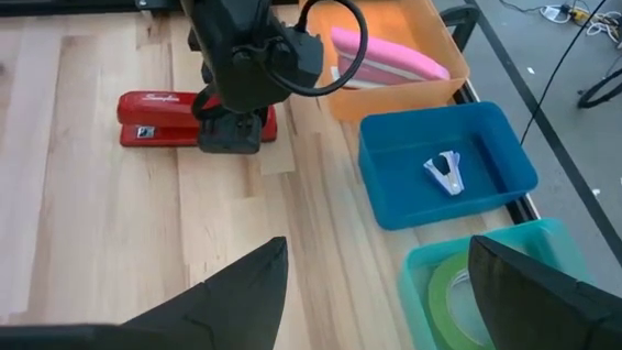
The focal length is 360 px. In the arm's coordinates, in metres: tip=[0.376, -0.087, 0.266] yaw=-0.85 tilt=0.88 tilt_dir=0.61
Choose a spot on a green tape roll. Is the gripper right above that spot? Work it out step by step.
Green tape roll: at (451, 274)
Going straight down, the gripper lands at: (323, 347)
Offset right in the image ≈ 0.132 m
Offset up in the image ≈ 0.069 m
Image right, in the arm's axes = (cos(yaw), sin(yaw)) = (cos(-0.85), sin(-0.85)) = (0.660, -0.751)
Image up, in the arm's axes = (-sin(yaw), cos(yaw)) = (0.751, 0.660)
Move = offset right × image right + offset up × image up = 0.132 × (0.660, -0.751) + 0.069 × (0.751, 0.660) = (0.139, -0.054) m
Target = tip + move = (0.376, -0.087) + (0.139, -0.054) = (0.515, -0.141) m
Length of the move = √(0.139² + (-0.054)²) = 0.149 m
Lined up (within 0.02 m)? 0.149 ≥ 0.02, so no
